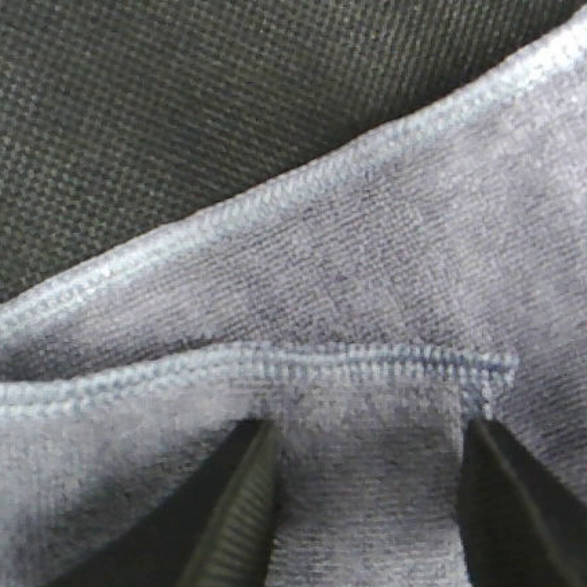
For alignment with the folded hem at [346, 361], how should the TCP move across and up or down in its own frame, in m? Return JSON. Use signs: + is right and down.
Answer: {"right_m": -0.004, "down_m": -0.017}
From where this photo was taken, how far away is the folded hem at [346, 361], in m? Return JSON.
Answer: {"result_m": 0.124}
